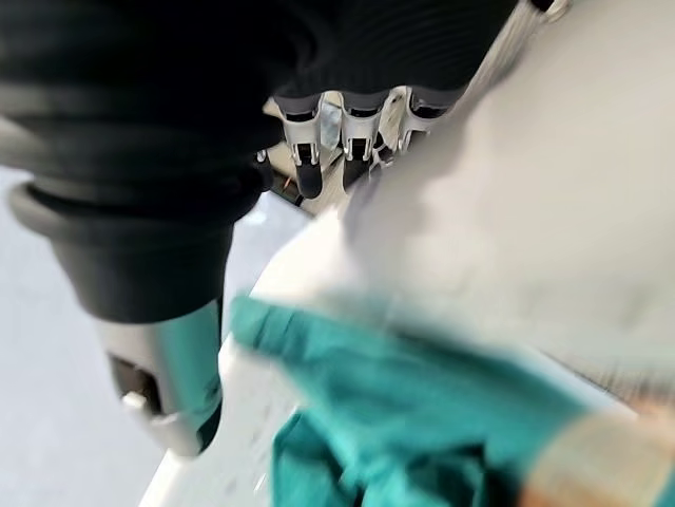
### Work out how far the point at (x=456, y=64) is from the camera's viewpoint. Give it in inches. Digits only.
3.0

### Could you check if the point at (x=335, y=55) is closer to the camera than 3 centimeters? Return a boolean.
False

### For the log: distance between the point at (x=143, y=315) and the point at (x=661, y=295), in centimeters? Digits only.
14.5

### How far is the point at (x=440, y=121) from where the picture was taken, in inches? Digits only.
5.6

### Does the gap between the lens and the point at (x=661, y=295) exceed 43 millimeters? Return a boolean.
True

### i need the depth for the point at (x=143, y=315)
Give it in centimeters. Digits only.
6.1

